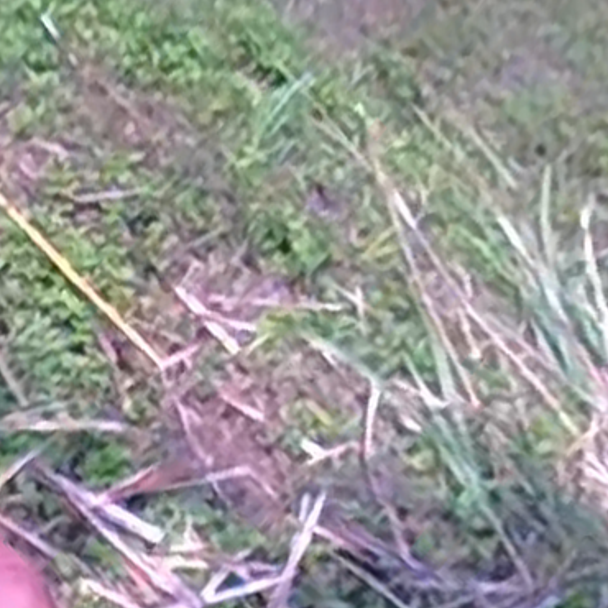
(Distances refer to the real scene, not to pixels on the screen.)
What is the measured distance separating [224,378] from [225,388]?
0.063 ft

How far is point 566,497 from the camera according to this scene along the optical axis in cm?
236.5

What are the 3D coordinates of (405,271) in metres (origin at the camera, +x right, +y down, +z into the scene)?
(0.217, -0.070, 2.732)

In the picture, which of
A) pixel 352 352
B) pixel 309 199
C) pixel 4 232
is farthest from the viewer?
pixel 309 199

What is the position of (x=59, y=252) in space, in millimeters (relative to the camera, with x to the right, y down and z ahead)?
(-399, -84, 1997)

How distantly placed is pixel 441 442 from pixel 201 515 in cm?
53.0

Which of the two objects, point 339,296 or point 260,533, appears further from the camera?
point 339,296

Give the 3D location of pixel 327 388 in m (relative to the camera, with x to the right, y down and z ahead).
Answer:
(0.040, 0.147, 2.175)

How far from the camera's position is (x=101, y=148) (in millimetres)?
2175

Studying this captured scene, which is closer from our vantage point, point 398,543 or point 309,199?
point 398,543

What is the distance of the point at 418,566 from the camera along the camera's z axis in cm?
178.7

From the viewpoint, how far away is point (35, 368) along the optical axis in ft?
6.101

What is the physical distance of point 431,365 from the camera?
242.8cm

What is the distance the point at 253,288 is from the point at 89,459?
1.823 feet

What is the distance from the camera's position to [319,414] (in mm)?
2106

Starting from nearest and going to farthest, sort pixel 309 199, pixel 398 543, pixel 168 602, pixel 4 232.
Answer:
pixel 168 602 < pixel 398 543 < pixel 4 232 < pixel 309 199

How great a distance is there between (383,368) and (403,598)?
64.4 cm

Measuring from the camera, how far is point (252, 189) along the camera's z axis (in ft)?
7.646

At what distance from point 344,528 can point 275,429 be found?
267mm

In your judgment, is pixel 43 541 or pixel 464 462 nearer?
pixel 43 541

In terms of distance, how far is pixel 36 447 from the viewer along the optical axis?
1706 millimetres

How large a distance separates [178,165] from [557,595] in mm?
986

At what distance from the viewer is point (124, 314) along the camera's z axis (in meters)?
2.011
